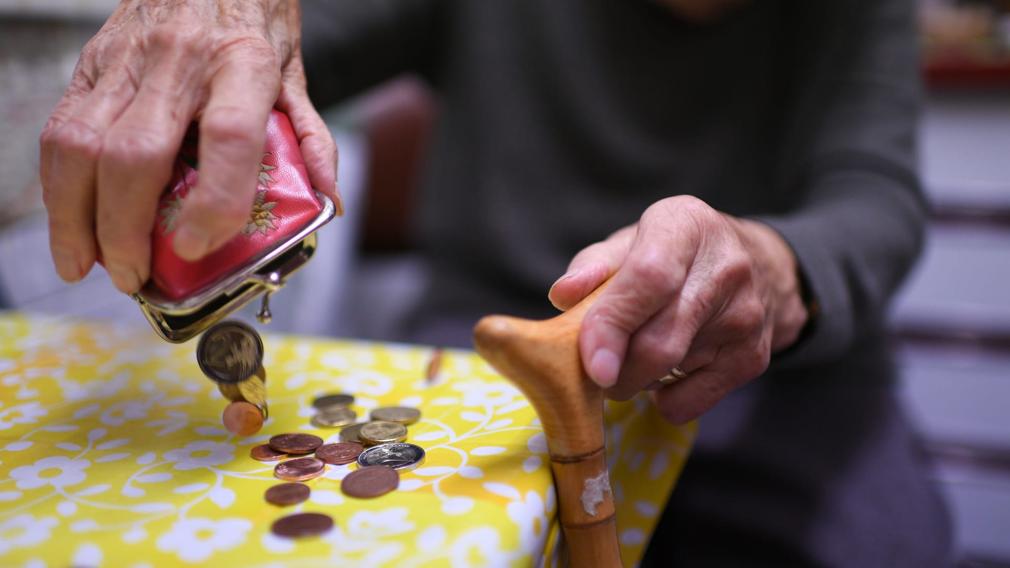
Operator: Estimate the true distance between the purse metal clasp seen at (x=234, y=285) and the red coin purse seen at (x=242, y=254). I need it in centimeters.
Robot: 1.1 cm
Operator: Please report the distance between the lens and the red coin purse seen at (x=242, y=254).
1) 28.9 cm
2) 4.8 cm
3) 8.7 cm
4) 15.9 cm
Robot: 1)
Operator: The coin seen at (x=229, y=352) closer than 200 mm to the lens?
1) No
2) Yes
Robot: 1)
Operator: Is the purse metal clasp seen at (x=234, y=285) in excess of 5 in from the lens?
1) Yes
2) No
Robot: 1)
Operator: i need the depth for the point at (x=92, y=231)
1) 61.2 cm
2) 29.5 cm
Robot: 2)
